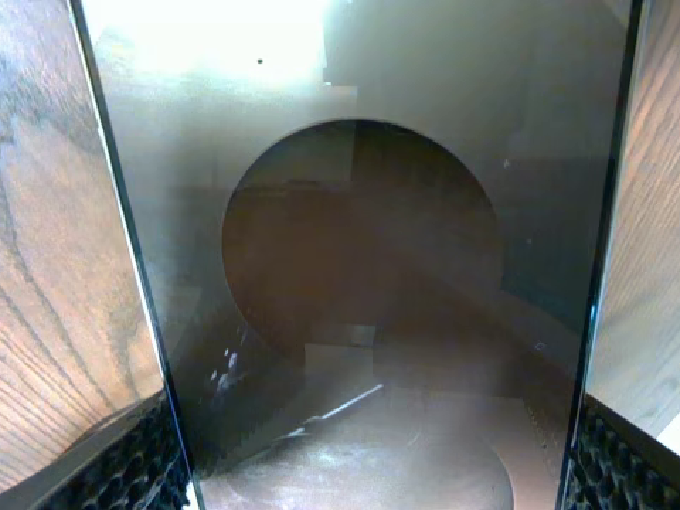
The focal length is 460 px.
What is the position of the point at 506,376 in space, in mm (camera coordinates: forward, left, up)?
(81, -30, -22)

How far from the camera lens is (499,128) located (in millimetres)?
67

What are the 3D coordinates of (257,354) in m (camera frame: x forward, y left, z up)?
(0.086, 0.015, -0.018)

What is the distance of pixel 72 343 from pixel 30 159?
0.113 metres

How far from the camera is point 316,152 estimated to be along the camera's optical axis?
7.2 centimetres

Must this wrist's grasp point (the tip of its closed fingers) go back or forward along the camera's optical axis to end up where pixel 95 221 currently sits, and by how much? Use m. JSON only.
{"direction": "forward", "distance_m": 0.116}

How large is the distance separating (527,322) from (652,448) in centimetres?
2.6

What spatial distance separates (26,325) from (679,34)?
348 millimetres

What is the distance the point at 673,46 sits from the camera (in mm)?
207

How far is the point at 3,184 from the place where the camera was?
0.191m

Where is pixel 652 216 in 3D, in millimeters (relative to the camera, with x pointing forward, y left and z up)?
(294, -214, 27)

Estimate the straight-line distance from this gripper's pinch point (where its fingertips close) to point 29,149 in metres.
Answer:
0.170

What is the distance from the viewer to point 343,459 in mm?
92

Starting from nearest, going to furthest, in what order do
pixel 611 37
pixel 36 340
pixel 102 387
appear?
pixel 611 37, pixel 36 340, pixel 102 387

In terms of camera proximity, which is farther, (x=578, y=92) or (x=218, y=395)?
(x=218, y=395)

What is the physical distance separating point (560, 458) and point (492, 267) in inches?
1.70

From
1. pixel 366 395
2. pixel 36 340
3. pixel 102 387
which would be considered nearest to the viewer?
pixel 366 395

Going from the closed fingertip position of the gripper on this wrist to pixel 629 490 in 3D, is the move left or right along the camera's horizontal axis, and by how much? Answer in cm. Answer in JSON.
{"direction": "right", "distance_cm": 3.5}

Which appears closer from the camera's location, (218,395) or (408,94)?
(408,94)

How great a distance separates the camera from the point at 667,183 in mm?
274

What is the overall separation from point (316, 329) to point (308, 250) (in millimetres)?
15

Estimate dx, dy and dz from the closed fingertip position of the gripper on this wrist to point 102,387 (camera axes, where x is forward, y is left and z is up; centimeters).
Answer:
(19.4, 15.0, -4.5)

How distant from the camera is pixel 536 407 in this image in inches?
3.23

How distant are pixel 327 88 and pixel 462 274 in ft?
0.119

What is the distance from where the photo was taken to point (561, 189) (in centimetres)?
6.9

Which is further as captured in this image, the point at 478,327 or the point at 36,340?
the point at 36,340

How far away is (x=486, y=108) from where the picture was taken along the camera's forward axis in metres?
0.067
